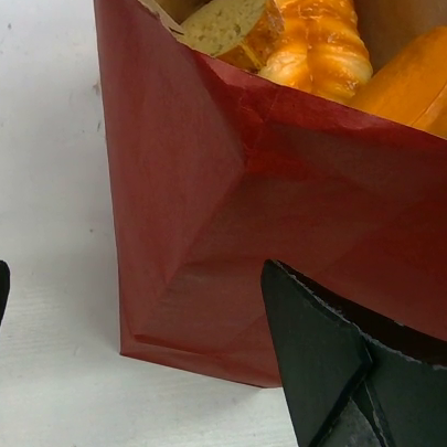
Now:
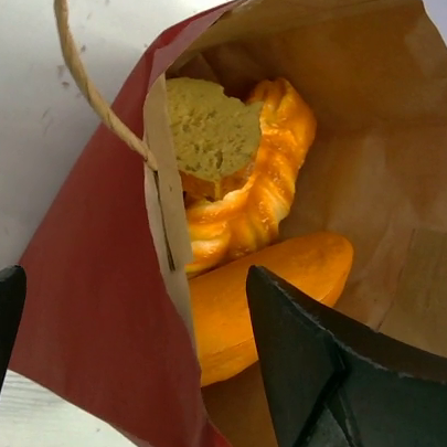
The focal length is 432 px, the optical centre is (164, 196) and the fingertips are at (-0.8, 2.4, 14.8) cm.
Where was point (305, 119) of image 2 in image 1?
out of view
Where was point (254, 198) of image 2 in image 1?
[319, 69]
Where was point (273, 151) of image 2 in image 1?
[309, 18]
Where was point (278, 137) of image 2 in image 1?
[305, 0]
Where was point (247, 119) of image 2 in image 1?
out of view
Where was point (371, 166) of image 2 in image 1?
out of view
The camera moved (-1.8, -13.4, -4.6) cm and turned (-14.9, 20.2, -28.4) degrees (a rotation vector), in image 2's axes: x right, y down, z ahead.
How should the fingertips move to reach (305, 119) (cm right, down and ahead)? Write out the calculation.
Same point in image 1: out of view, so can't triangulate
Estimated depth ≈ 35.5 cm
Right of the camera = (x − centre x) × depth / focal length = (305 − 164) × 35.5 / 432 = 11.6 cm
Down from the camera = (y − centre y) × depth / focal length = (119 − 196) × 35.5 / 432 = -6.3 cm
Offset = (right, down, depth) − fingertips = (11.6, -6.3, 35.5) − (-0.8, 2.4, 14.8) = (12.4, -8.7, 20.7) cm
Is that point where the fingertips would close? no
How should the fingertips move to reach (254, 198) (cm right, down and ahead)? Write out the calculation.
Same point in image 1: (319, 69)
Lens distortion: small
Without the rotation = (319, 69) rotated by (14.9, -20.2, 28.4) degrees = (241, 12)
Parallax in y = 12 − 198 = -186 px
Pixels from centre = 12 − 196 = -184 px
Depth = (focal length × move down − pixels from centre × move ahead) / parallax = (432 × (-13.4) − (-184) × (-4.6)) / (-186) = (-5788.8 − 846.4) / (-186) = -6635.2 / (-186) = 35.7 cm
Right of the camera = (x − centre x) × depth / focal length = (254 − 164) × 35.7 / 432 = 7.4 cm
Down from the camera = (y − centre y) × depth / focal length = (198 − 196) × 35.7 / 432 = 0.2 cm
Offset = (right, down, depth) − fingertips = (7.4, 0.2, 35.7) − (-0.8, 2.4, 14.8) = (8.2, -2.2, 20.9) cm
Is that point where the fingertips would close? no
